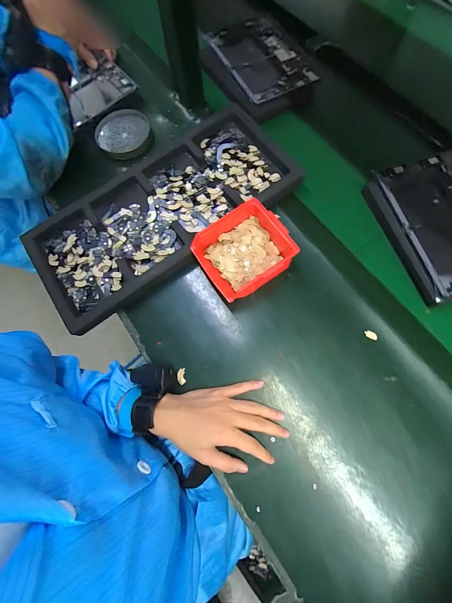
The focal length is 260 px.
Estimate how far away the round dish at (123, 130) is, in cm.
55.2
